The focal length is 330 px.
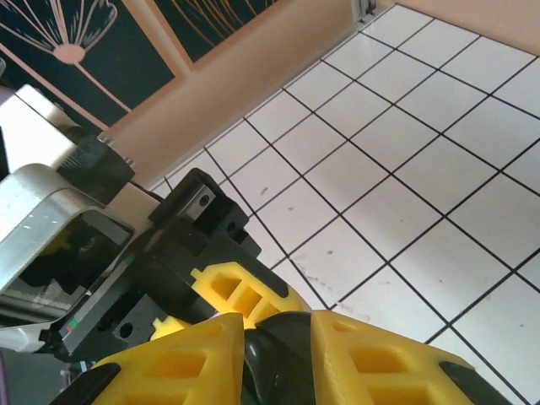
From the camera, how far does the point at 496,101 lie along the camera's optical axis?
50.3 centimetres

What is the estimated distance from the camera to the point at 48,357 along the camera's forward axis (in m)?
0.553

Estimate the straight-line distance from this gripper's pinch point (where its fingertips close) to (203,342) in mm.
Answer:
27

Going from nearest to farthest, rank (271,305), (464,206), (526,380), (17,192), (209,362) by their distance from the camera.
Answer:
1. (209,362)
2. (17,192)
3. (271,305)
4. (526,380)
5. (464,206)

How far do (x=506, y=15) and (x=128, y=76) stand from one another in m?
0.630

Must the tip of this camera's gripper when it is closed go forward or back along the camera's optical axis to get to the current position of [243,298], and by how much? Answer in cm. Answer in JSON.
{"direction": "forward", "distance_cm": 4.0}

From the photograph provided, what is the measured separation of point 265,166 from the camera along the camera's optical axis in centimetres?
59.6

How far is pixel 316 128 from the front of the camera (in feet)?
1.962

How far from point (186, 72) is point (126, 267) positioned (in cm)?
57.4

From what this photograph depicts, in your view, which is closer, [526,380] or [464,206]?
[526,380]

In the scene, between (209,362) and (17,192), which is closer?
(209,362)

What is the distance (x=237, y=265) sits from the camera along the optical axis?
0.445ft

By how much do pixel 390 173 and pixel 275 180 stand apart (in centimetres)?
18.6

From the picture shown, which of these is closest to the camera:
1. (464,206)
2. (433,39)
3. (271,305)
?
(271,305)

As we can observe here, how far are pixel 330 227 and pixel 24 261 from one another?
0.440m

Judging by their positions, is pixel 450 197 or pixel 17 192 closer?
pixel 17 192

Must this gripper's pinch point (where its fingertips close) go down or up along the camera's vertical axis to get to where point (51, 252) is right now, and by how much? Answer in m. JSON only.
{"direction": "up", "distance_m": 0.019}

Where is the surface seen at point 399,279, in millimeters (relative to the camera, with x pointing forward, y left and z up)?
(428, -167, -95)

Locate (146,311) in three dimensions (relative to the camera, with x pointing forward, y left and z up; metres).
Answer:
(0.136, 0.050, -0.043)

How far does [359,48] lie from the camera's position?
66.1 cm

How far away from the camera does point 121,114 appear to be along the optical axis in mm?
617

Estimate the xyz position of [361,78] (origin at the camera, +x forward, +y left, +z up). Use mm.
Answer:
(621, -172, 239)

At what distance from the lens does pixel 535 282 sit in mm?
376

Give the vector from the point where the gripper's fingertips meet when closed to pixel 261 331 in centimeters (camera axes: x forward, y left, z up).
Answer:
(1.2, 0.5, -0.5)

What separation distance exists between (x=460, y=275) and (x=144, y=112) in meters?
0.592

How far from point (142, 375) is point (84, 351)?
0.325 feet

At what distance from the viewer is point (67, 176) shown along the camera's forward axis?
97 millimetres
